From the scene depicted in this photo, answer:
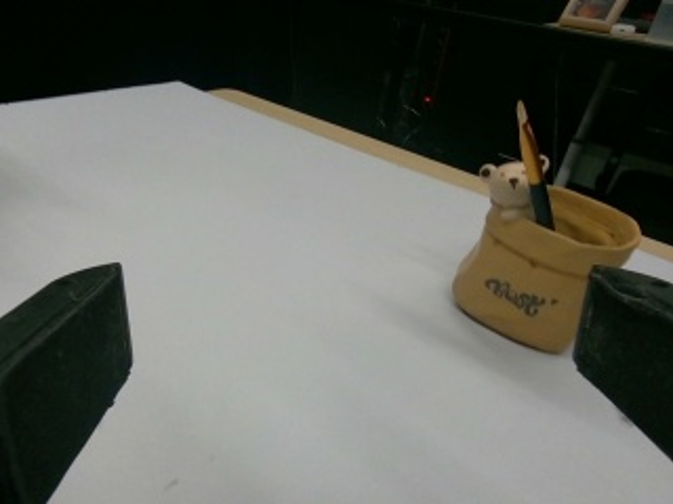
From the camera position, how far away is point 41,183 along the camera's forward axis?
37.7 cm

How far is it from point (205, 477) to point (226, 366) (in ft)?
0.204

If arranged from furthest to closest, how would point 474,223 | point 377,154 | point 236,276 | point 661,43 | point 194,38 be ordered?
point 194,38, point 661,43, point 377,154, point 474,223, point 236,276

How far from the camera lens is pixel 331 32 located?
1614 millimetres

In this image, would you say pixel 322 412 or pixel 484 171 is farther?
pixel 484 171

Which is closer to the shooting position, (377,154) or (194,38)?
(377,154)

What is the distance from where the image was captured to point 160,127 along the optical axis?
519 mm

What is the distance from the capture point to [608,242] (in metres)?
0.274

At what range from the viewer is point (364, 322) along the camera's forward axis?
0.922ft

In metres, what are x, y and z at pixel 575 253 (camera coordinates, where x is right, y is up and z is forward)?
(0.121, -0.001, 0.240)

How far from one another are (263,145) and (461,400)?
0.362m

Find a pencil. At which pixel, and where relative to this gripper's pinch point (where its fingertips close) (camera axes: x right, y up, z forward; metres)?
(531, 166), offset (0.098, 0.053, 0.129)

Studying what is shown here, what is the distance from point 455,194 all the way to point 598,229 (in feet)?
0.604

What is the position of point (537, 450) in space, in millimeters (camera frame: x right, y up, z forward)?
(95, -94, 220)

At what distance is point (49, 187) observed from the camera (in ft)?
1.222

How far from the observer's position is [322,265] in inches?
12.89

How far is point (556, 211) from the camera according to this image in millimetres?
294

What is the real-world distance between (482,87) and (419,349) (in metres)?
1.901
